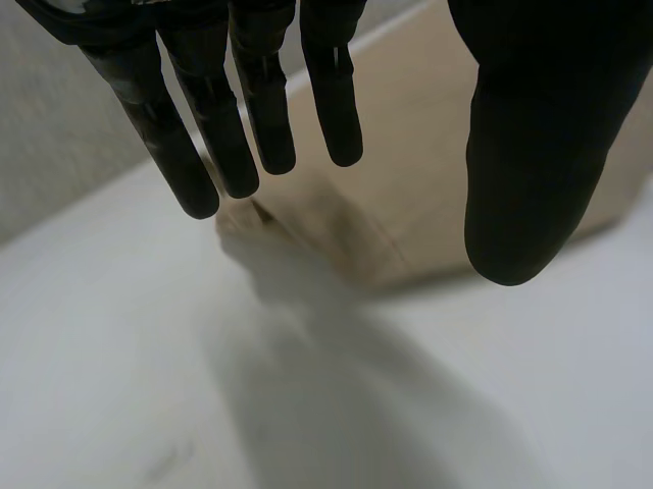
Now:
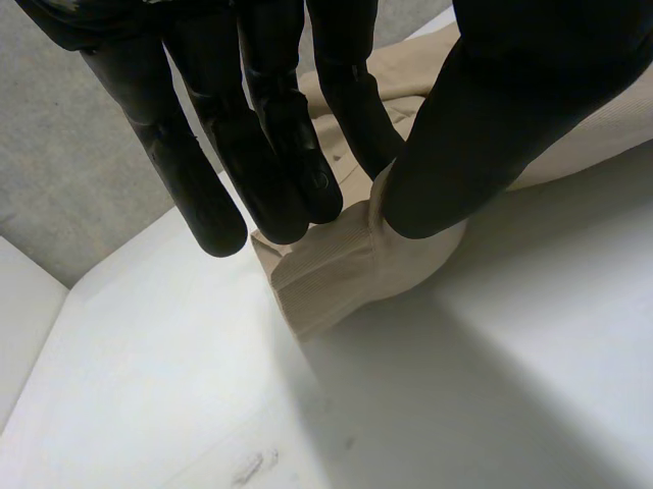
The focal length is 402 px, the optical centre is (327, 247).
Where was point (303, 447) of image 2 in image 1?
[218, 439]
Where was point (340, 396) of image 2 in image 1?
[255, 391]
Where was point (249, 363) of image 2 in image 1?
[164, 362]
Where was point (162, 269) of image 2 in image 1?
[66, 267]
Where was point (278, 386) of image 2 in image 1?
[193, 384]
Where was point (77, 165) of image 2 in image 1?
out of view
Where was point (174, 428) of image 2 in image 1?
[80, 431]
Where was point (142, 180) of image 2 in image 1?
[43, 170]
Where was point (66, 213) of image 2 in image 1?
out of view
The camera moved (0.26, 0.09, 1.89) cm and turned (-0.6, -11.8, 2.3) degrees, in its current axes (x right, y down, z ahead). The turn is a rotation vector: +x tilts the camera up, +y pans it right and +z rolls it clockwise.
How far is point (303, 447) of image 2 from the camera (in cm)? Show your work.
Same point in image 1: (218, 439)
Lens distortion: small
Without the rotation = (218, 439) rotated by (0.6, 11.8, -2.3) degrees = (311, 430)
Disparity in y = 430 − 447 = -17 px
Pixels from centre = 430 − 247 = 183 px
Depth = (focal length × move down − pixels from centre × move ahead) / disparity = (402 × 0.09 − 183 × 1.89) / (-17) = (36.18 − 345.87) / (-17) = -309.69 / (-17) = 18.2 cm
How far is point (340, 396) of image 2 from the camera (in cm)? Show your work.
Same point in image 1: (255, 391)
Lens distortion: small
Without the rotation = (255, 391) rotated by (0.6, 11.8, -2.3) degrees = (344, 385)
Disparity in y = 385 − 396 = -11 px
Pixels from centre = 385 − 247 = 138 px
Depth = (focal length × move down − pixels from centre × move ahead) / disparity = (402 × 0.09 − 138 × 1.89) / (-11) = (36.18 − 260.82) / (-11) = -224.64 / (-11) = 20.4 cm
